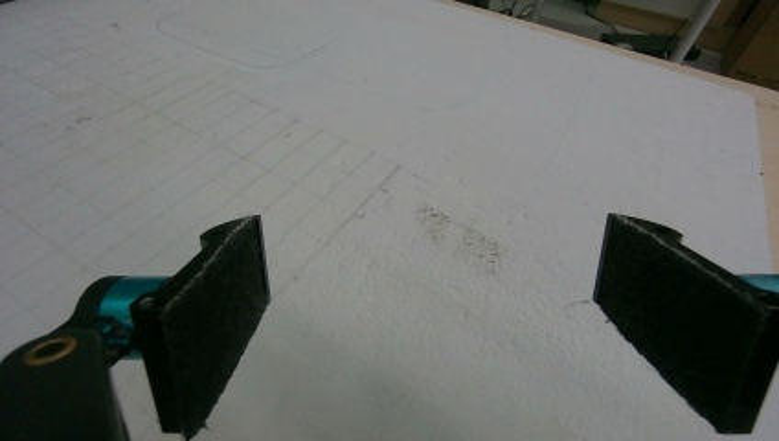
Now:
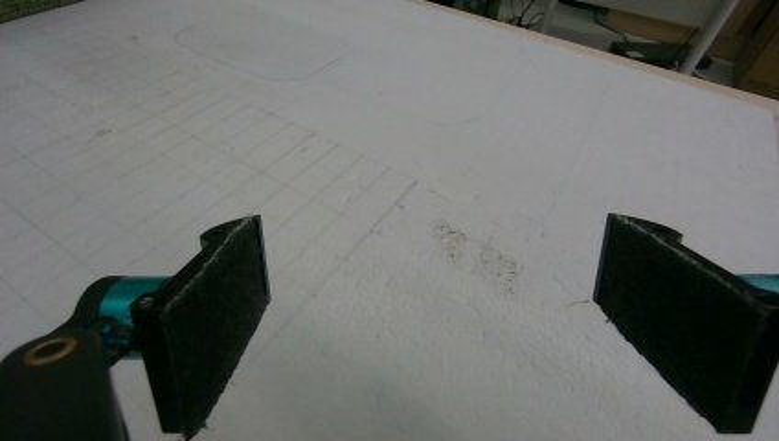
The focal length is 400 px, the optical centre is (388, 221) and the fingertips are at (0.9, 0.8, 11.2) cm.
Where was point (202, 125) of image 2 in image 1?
[184, 112]
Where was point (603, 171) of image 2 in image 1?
[586, 155]
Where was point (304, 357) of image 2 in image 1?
[284, 338]
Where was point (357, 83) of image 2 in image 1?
[341, 70]
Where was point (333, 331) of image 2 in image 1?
[314, 313]
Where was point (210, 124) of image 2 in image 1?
[192, 110]
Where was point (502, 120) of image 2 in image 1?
[487, 105]
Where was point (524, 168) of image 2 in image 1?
[508, 152]
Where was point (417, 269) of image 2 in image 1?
[400, 251]
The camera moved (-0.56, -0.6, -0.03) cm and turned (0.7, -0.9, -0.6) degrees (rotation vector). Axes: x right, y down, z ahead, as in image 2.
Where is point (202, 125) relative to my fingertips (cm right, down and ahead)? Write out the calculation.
Match in image 1: (184, 112)
Lens distortion: small
Without the rotation = (184, 112) rotated by (-0.7, 0.9, 0.6) degrees = (194, 116)
Parallax in y = 116 - 125 = -9 px, too small to triangulate
Depth ≈ 26.1 cm
Right of the camera = (x - centre x) × depth / focal length = (202 - 388) × 26.1 / 400 = -12.1 cm
Down from the camera = (y - centre y) × depth / focal length = (125 - 221) × 26.1 / 400 = -6.3 cm
From the fingertips = (right, down, depth) - fingertips = (-12.1, -6.3, 26.1) - (0.9, 0.8, 11.2) = (-13.0, -7.1, 14.9) cm
Between the fingers? no
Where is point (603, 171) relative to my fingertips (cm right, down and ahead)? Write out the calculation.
Match in image 1: (586, 155)
Lens distortion: small
Without the rotation = (586, 155) rotated by (-0.7, 0.9, 0.6) degrees = (594, 162)
Parallax in x = 594 - 603 = -9 px, too small to triangulate
Depth ≈ 25.5 cm
Right of the camera = (x - centre x) × depth / focal length = (603 - 388) × 25.5 / 400 = 13.7 cm
Down from the camera = (y - centre y) × depth / focal length = (171 - 221) × 25.5 / 400 = -3.2 cm
From the fingertips = (right, down, depth) - fingertips = (13.7, -3.2, 25.5) - (0.9, 0.8, 11.2) = (12.8, -4.0, 14.3) cm
Between the fingers? no
